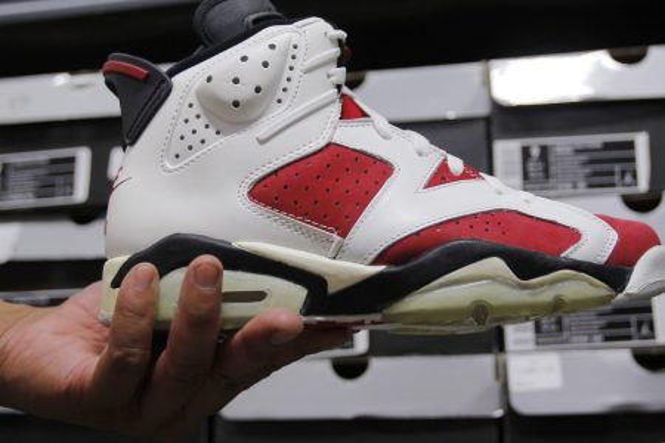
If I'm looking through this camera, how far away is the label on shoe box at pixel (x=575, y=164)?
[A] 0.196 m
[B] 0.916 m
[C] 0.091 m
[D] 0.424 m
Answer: [B] 0.916 m
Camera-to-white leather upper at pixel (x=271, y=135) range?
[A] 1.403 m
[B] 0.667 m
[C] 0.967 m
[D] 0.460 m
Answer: [B] 0.667 m
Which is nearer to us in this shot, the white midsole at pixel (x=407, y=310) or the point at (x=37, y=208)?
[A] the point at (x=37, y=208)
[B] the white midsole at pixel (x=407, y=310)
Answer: [B] the white midsole at pixel (x=407, y=310)
